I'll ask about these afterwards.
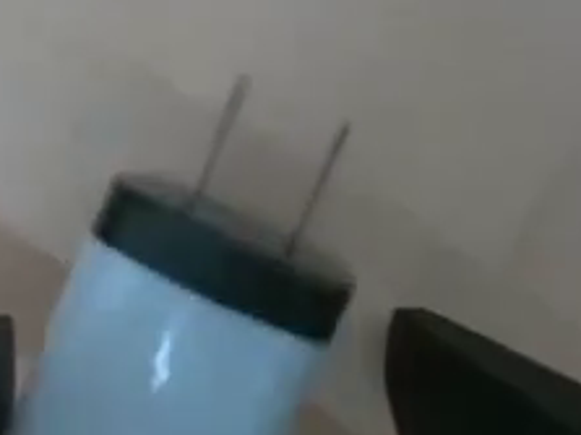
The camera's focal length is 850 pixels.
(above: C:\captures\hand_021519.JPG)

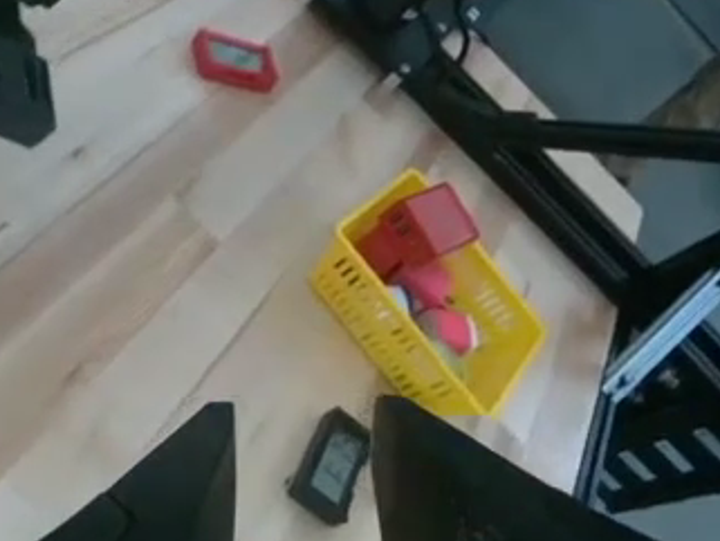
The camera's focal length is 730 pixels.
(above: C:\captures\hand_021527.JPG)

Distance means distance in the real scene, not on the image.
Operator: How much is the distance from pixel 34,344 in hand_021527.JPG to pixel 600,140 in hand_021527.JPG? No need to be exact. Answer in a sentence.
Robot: The actual distance between pixel 34,344 in hand_021527.JPG and pixel 600,140 in hand_021527.JPG is close to 50 centimetres.
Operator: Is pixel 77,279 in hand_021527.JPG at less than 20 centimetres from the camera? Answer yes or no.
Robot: no
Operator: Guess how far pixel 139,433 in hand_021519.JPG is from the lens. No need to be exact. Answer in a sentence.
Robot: From where the picture was taken, pixel 139,433 in hand_021519.JPG is about 9 centimetres away.
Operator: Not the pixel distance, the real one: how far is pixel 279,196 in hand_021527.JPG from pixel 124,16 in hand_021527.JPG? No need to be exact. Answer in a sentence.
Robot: The direct distance between pixel 279,196 in hand_021527.JPG and pixel 124,16 in hand_021527.JPG works out to 17 centimetres.
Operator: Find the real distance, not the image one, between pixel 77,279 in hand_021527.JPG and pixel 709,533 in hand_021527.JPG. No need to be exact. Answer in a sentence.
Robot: In the real scene, pixel 77,279 in hand_021527.JPG and pixel 709,533 in hand_021527.JPG are separated by 226 centimetres, point to point.
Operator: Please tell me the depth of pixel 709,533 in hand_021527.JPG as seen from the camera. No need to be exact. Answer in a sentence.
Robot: Pixel 709,533 in hand_021527.JPG appears at a camera distance of 219 centimetres.
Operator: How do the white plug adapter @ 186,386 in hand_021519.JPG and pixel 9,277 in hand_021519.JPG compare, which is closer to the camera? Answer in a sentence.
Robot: Between the white plug adapter @ 186,386 in hand_021519.JPG and pixel 9,277 in hand_021519.JPG, the lens is nearest to the white plug adapter @ 186,386 in hand_021519.JPG.
